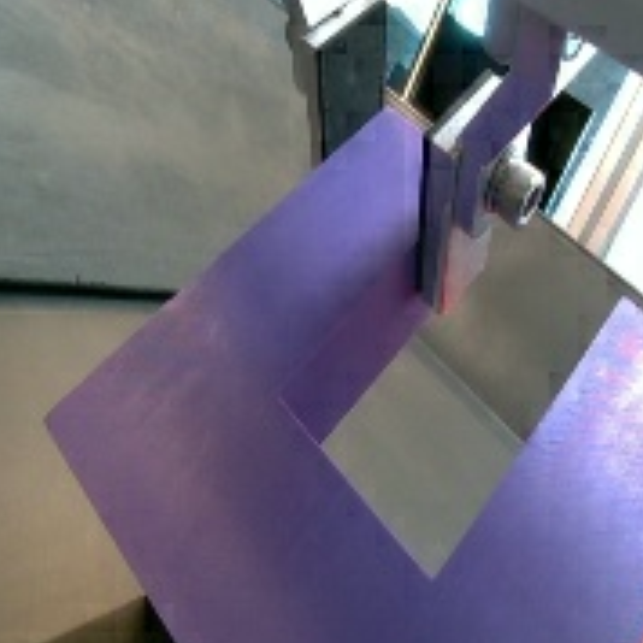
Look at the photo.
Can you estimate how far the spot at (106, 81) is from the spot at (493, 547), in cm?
Straight line: 29.8 cm.
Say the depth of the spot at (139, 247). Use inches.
Roughly 13.2 in from the viewpoint.
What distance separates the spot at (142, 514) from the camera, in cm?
Roughly 14.7 cm from the viewpoint.
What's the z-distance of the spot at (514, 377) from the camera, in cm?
I'd say 53.2 cm.
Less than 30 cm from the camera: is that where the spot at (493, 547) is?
Yes.
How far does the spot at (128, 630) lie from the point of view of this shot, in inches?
The spot at (128, 630) sits about 6.7 in away.
